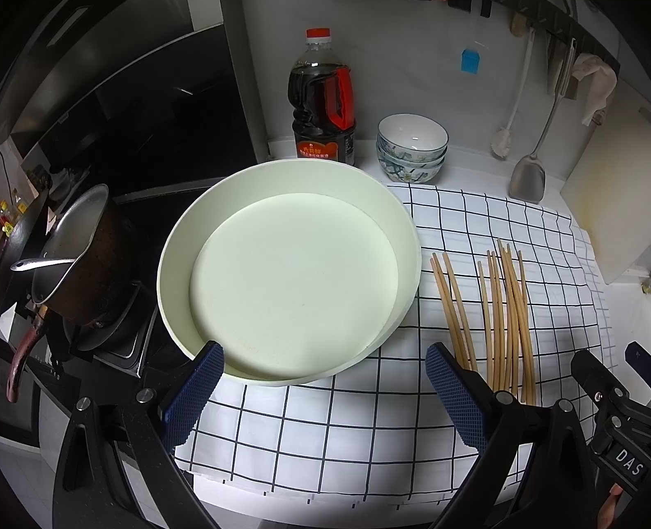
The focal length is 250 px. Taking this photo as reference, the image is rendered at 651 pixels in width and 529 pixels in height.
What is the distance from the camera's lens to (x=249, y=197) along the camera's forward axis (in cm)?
35.5

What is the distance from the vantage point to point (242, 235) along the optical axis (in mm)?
334

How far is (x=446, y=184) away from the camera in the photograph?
421 millimetres

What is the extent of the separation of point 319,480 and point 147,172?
60.6cm

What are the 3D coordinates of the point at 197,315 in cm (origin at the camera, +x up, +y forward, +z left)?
(-6.0, 27.1, 15.4)

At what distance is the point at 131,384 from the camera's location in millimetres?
244

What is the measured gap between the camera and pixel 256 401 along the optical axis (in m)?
0.236

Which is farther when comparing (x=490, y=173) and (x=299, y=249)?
(x=490, y=173)

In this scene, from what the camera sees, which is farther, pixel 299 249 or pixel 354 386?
pixel 299 249

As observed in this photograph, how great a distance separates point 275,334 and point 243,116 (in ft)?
1.071

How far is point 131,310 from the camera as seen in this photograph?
0.862ft

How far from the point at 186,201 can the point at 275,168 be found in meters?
0.219

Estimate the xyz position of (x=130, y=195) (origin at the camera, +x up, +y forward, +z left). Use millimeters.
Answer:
(174, 464, 475)

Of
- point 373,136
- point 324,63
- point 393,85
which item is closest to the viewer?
point 324,63

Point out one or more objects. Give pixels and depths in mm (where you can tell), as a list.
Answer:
- pot [79,253]
- soy sauce bottle [323,101]: 300 mm
- round pale green basin [284,269]: 301 mm

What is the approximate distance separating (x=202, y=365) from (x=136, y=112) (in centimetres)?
48.1

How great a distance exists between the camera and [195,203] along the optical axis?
0.972 feet

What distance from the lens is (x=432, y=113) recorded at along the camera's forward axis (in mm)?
375
